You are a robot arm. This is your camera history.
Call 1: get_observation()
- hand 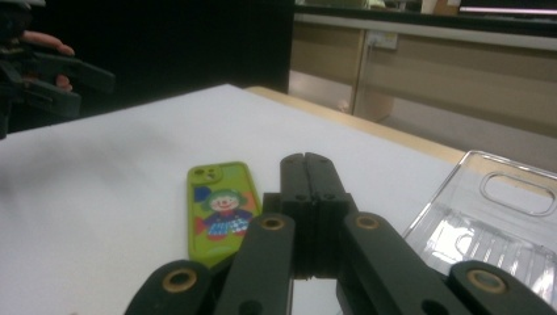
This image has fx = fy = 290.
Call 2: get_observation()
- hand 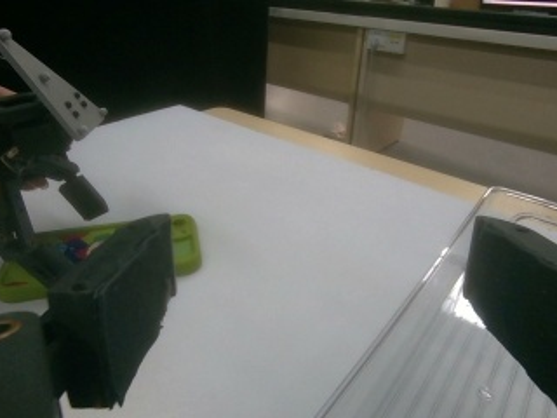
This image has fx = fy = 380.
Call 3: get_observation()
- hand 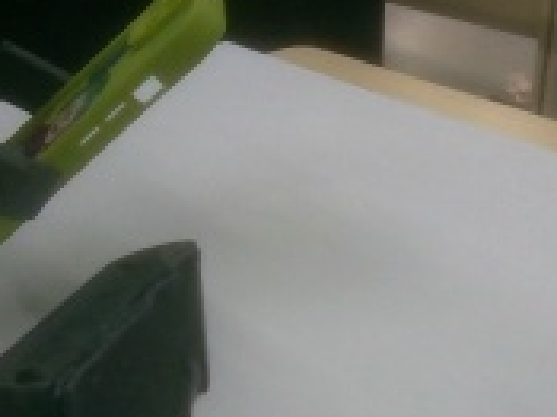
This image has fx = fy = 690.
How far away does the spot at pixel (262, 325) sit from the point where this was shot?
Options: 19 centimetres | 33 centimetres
33 centimetres
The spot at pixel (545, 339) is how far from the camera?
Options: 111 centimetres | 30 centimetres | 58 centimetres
30 centimetres
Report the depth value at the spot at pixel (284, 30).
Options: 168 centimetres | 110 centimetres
168 centimetres
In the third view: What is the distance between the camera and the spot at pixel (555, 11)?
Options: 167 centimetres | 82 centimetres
167 centimetres
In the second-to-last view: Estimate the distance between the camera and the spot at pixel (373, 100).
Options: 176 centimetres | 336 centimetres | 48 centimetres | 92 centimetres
176 centimetres
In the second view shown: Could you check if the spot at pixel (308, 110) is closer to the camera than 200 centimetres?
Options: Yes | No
No
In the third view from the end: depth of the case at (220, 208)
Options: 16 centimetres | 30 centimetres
30 centimetres
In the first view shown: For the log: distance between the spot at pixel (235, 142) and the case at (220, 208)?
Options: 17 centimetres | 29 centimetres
17 centimetres
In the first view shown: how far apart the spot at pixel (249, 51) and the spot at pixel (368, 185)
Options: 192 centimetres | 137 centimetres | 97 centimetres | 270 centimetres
137 centimetres
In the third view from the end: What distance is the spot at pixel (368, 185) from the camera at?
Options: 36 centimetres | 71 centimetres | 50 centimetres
36 centimetres
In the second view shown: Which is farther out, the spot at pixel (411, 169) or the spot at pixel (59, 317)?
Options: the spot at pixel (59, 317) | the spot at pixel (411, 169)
the spot at pixel (411, 169)
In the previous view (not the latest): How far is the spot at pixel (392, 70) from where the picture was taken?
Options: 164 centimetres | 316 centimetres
164 centimetres
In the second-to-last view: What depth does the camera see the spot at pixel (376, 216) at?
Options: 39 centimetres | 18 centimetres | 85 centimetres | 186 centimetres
39 centimetres
